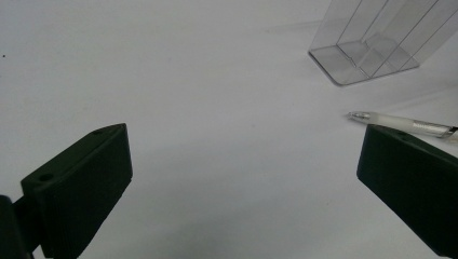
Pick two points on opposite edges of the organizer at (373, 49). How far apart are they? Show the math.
Physical size: about 13.2 cm
Opposite edges: (311, 43), (443, 43)
Size in pixels = 443 - 311 = 132 px
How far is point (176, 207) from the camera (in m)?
0.151
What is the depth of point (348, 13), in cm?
20.8
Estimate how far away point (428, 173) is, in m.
0.068
